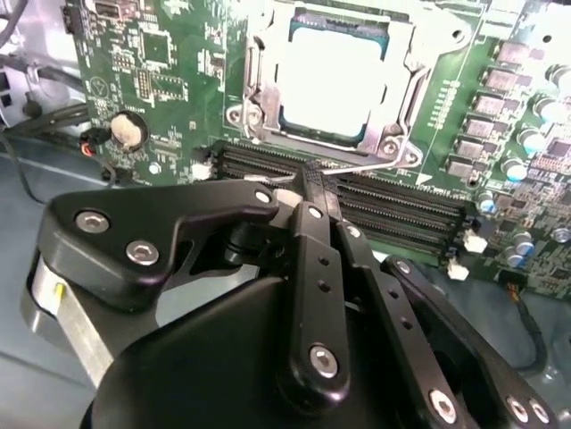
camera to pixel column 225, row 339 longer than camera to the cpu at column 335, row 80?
no
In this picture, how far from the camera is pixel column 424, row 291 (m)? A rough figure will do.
0.11m
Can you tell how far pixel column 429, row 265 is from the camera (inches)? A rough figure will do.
8in
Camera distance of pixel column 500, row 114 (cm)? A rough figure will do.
15cm
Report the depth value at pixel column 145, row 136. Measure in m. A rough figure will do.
0.21m
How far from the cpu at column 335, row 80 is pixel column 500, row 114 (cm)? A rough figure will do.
7cm
